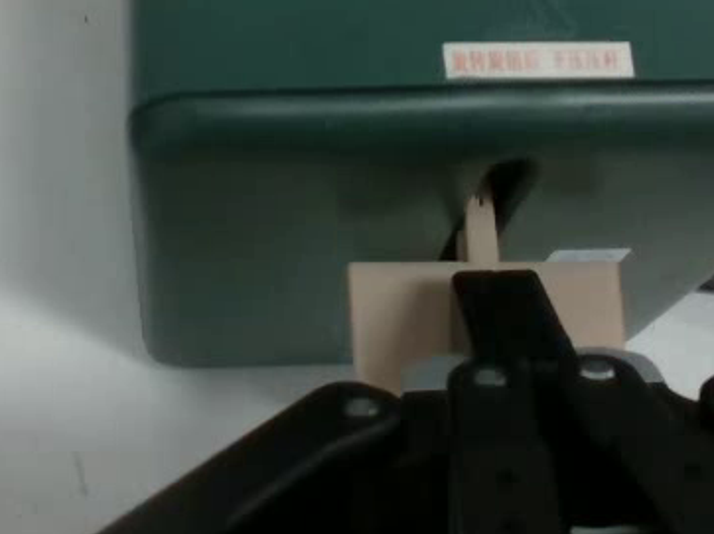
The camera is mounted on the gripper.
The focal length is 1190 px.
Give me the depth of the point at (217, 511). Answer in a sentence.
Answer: The point at (217, 511) sits 12.5 cm from the camera.
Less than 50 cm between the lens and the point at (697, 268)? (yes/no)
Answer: Yes
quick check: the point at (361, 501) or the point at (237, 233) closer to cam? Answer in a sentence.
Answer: Of the point at (361, 501) and the point at (237, 233), nearest the camera position is the point at (361, 501).
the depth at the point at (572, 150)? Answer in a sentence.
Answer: The distance from the camera to the point at (572, 150) is 19.3 cm.
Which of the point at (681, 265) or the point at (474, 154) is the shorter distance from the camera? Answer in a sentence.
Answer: Comparing the point at (681, 265) and the point at (474, 154), the smaller distance from the camera belongs to the point at (474, 154).
